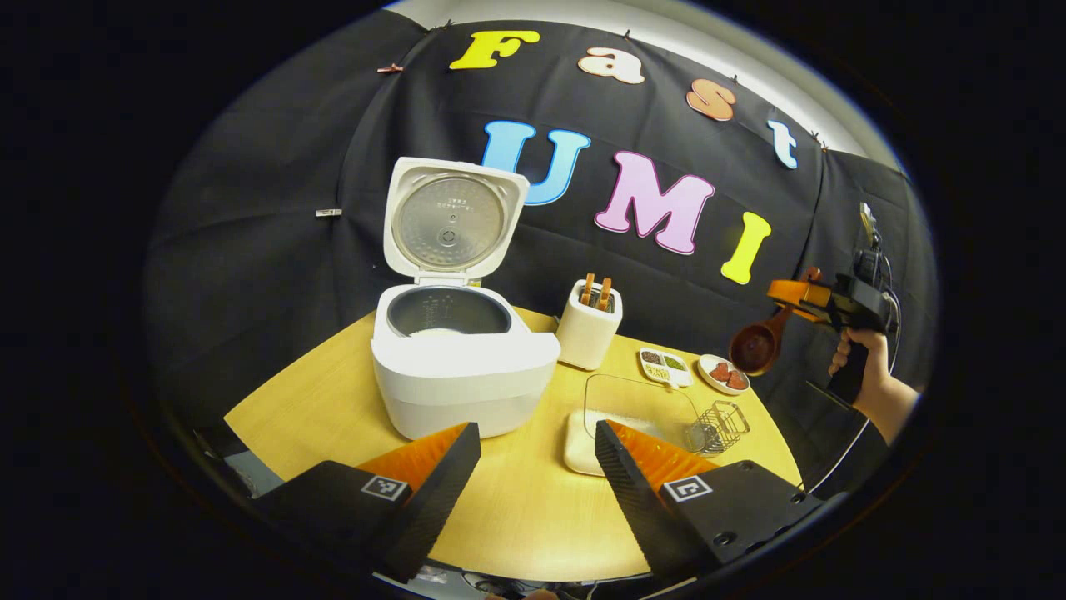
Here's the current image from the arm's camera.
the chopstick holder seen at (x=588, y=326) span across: 125 millimetres
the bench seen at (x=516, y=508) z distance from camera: 249 millimetres
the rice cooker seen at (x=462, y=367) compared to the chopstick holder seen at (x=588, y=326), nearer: the rice cooker
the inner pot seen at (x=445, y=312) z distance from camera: 514 millimetres
